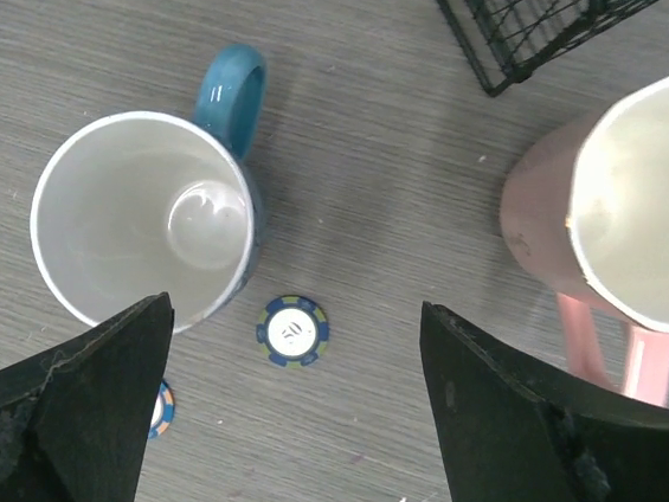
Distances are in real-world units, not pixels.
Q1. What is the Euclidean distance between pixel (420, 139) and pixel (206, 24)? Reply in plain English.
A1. From pixel (420, 139) to pixel (206, 24) it is 13.2 centimeters.

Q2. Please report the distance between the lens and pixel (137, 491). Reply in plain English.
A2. From where the picture was taken, pixel (137, 491) is about 28.9 centimeters away.

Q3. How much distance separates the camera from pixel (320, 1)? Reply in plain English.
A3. Pixel (320, 1) lies at roughly 27.4 centimeters from the camera.

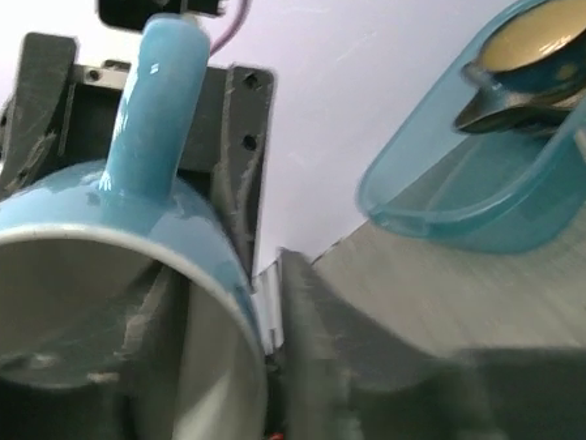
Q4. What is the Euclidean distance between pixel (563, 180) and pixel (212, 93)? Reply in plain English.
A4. From pixel (563, 180) to pixel (212, 93) it is 35.4 centimeters.

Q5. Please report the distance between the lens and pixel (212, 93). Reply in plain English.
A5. From where the picture was taken, pixel (212, 93) is about 25.8 centimeters away.

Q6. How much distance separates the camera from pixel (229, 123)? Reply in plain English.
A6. Pixel (229, 123) lies at roughly 23.9 centimeters from the camera.

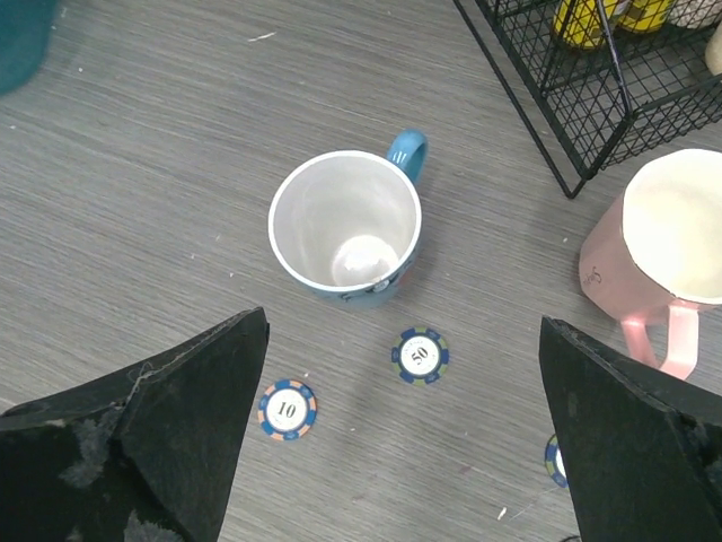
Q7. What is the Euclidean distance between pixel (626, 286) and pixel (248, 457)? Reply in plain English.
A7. From pixel (626, 286) to pixel (248, 457) it is 26.3 centimeters.

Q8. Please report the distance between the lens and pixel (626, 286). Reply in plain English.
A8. From where the picture was taken, pixel (626, 286) is about 25.2 centimeters away.

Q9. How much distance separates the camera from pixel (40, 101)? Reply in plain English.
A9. Pixel (40, 101) lies at roughly 44.2 centimeters from the camera.

